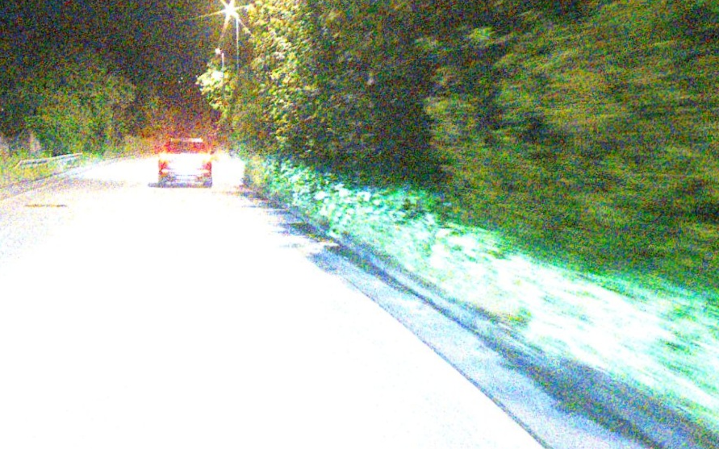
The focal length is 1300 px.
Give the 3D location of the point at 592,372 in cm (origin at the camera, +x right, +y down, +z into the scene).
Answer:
(144, 87, 844)

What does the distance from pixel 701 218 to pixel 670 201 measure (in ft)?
0.74

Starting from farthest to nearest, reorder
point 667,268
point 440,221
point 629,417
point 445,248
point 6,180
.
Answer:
point 6,180 > point 440,221 > point 445,248 > point 629,417 > point 667,268

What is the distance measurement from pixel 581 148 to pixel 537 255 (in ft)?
4.69

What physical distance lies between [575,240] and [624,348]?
67 cm

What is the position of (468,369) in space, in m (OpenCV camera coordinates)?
(0.74, 0.95, 9.19)

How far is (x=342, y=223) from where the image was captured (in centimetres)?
1919

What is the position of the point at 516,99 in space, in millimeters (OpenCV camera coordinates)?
(1211, -928, 10257)

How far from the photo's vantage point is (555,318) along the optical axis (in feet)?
26.3

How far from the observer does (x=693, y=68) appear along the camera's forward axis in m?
7.64

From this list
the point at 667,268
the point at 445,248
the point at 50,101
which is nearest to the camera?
the point at 667,268

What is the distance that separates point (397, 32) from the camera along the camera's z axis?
15974 millimetres

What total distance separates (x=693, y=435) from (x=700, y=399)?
1.14ft

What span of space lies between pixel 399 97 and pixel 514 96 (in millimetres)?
5164

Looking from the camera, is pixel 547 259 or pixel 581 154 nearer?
pixel 581 154

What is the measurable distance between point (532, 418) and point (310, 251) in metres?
11.2

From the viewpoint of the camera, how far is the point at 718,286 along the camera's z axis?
6525mm

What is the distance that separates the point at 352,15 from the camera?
56.6 feet

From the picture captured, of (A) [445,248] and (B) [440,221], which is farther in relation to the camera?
(B) [440,221]

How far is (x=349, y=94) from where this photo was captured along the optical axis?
16775 millimetres

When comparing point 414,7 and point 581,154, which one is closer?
point 581,154

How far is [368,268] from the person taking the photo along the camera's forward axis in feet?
53.9

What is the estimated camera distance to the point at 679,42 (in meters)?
7.94
